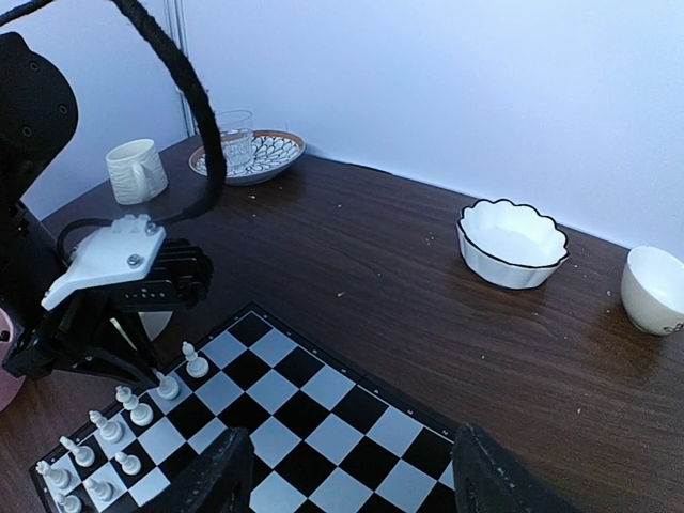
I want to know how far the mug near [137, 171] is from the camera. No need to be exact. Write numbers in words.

forty-nine centimetres

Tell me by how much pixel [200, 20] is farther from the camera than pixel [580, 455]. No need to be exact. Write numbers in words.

forty-three centimetres

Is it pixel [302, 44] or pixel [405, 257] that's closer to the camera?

pixel [405, 257]

